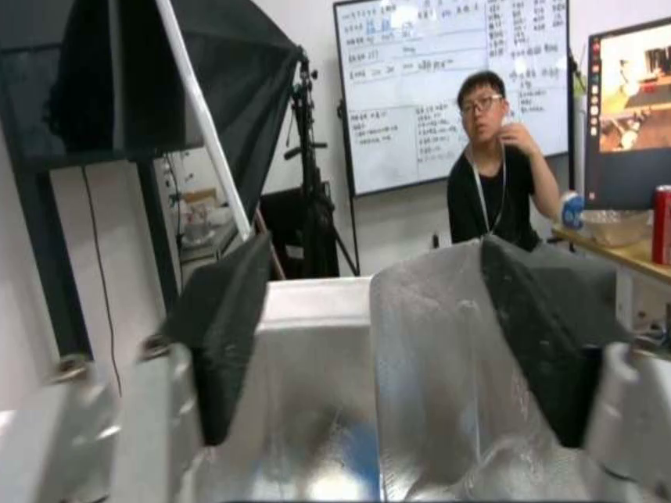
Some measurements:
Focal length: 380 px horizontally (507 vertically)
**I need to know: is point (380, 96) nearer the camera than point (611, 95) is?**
no

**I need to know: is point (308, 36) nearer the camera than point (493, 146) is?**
no

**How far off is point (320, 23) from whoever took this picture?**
8.1 feet

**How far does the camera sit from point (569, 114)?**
8.7 feet

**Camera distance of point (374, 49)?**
7.9 feet

